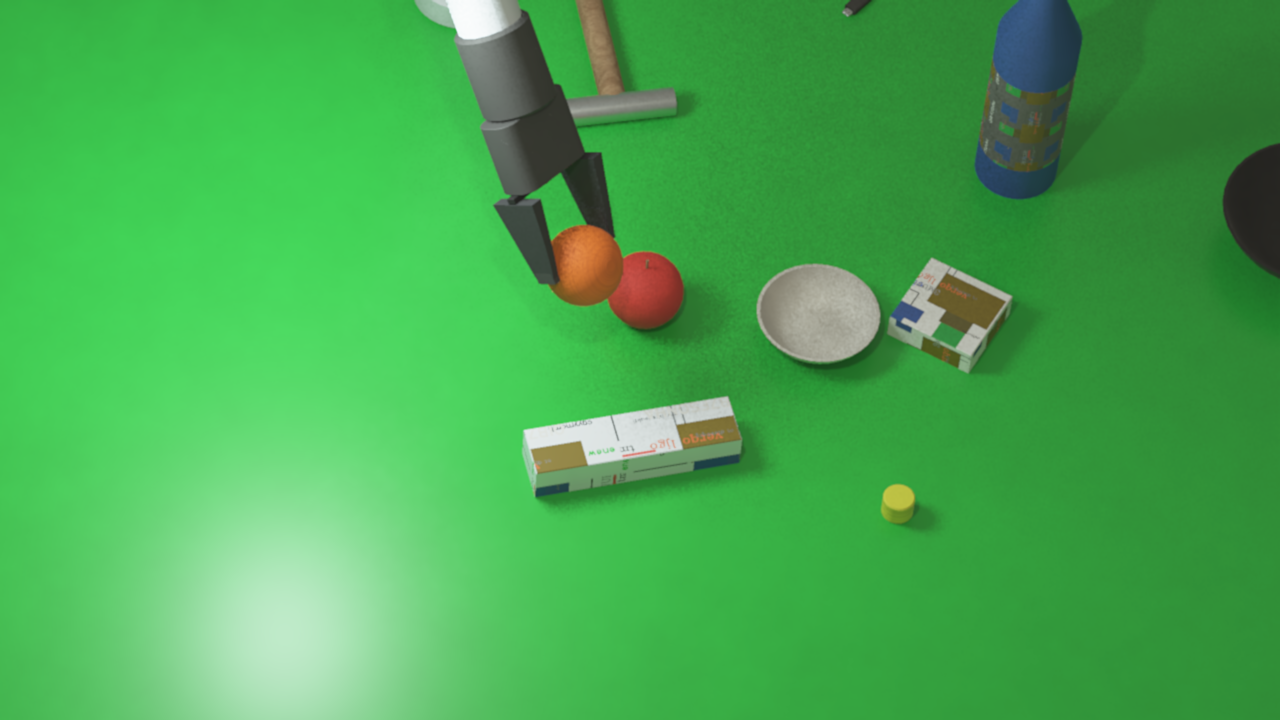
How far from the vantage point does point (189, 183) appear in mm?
4282

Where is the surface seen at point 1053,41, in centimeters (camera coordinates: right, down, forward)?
(36.5, -28.1, 416.5)

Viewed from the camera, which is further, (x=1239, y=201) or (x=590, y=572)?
(x=1239, y=201)

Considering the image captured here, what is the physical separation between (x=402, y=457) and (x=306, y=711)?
0.276 meters

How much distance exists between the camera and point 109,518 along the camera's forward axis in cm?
405.3

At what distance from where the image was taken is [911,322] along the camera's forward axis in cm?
419.5

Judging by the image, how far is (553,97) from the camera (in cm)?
398.2

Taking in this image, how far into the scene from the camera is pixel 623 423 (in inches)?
161.40

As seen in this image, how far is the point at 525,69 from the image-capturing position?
12.980ft

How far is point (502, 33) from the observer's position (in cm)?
394.1

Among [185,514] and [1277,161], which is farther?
[1277,161]

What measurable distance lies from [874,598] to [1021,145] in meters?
0.476

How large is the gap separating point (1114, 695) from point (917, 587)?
0.639 ft

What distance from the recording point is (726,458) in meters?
4.114

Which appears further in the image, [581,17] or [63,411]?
[581,17]

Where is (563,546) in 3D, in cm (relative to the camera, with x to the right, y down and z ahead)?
(-6.6, 16.1, 406.1)

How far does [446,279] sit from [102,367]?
0.320 meters
